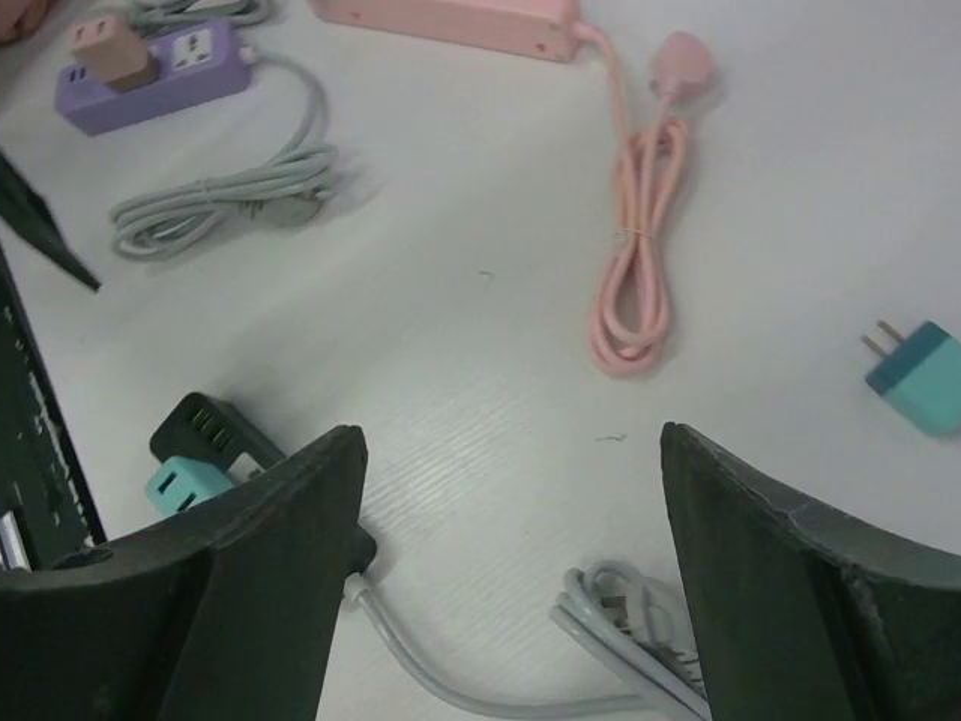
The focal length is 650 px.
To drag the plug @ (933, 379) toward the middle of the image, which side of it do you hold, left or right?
left

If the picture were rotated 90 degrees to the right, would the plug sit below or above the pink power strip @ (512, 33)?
below

